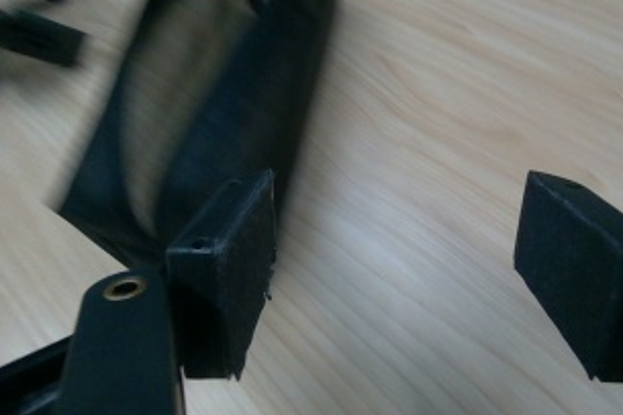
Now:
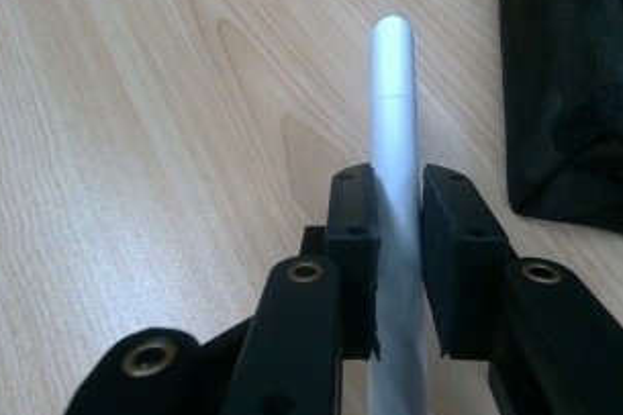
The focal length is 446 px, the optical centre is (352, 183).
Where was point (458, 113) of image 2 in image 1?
hidden
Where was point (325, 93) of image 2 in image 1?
hidden
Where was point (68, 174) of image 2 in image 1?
out of view
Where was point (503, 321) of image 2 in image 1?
on the gripper
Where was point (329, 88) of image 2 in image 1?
hidden
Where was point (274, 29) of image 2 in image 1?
[33, 278]
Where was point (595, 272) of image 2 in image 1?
out of view
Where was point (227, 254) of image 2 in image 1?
out of view
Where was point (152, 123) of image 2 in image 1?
out of view
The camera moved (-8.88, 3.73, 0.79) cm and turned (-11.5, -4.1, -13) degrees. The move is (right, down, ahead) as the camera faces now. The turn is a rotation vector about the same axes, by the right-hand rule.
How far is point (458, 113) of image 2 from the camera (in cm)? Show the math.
Same point in image 1: hidden, so can't triangulate
Estimated depth ≈ 17.0 cm
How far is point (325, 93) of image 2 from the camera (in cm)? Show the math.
Same point in image 1: hidden, so can't triangulate
Estimated depth ≈ 17.3 cm
